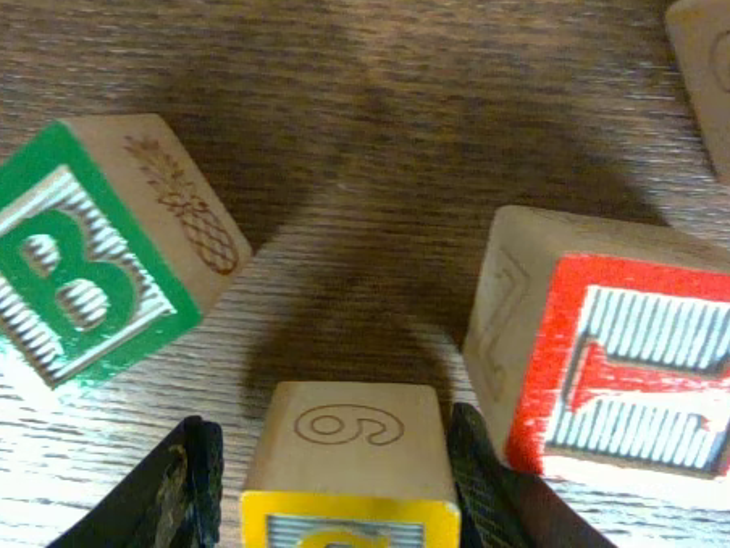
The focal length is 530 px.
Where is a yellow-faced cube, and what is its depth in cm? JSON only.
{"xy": [351, 480], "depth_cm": 7.2}
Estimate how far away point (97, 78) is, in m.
0.09
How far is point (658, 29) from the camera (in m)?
0.08
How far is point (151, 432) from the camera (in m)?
0.11
